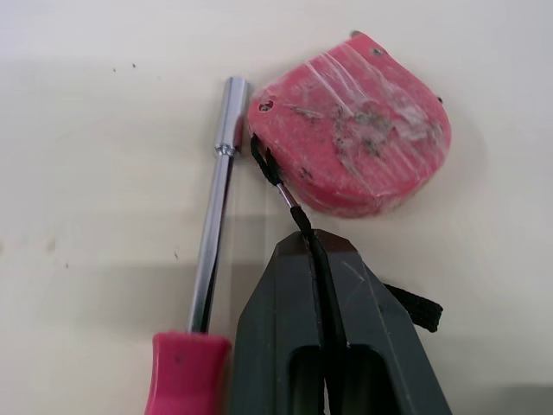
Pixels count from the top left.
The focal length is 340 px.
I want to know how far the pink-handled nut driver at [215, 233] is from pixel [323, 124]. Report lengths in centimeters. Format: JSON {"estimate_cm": 4.7}
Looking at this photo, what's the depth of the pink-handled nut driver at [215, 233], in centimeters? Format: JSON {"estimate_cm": 10.5}
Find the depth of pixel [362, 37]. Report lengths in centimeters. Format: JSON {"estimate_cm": 12.2}
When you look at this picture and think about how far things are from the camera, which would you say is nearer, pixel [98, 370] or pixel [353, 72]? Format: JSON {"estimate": "pixel [98, 370]"}
